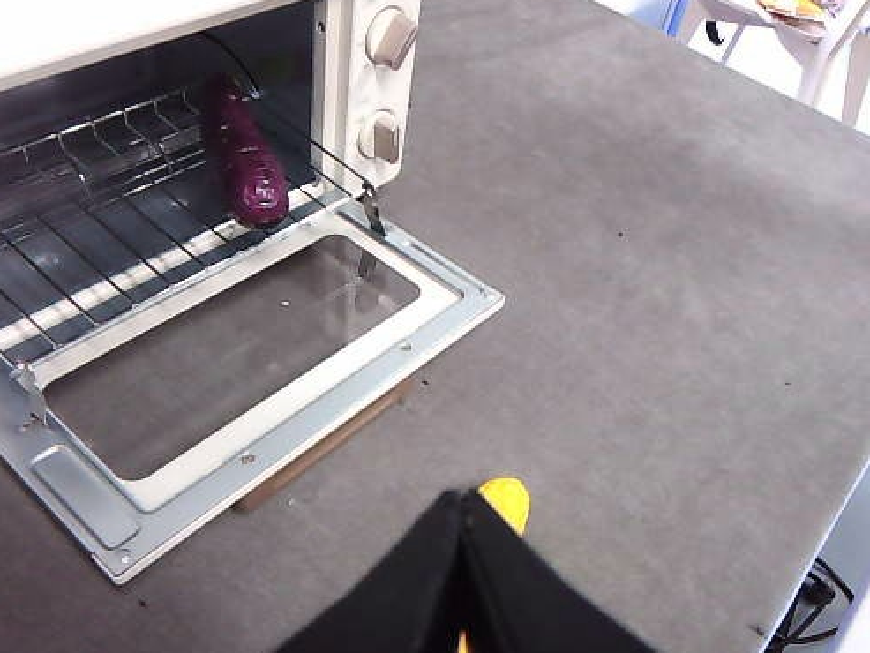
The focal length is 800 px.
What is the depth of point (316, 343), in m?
0.547
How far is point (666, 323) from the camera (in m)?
0.613
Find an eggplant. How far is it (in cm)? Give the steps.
Pixel: (246, 156)
Opposite edges: (212, 165), (267, 143)
Size in the image = √((267 − 212)² + (165 − 143)²) = 59 px
Physical size ≈ 4.0 cm
Distance from the camera = focal length × physical size / size in the image = 800 × 4.0 / 59 = 54.2 cm
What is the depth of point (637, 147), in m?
0.780
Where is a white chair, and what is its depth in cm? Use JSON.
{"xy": [837, 64], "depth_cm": 187.1}
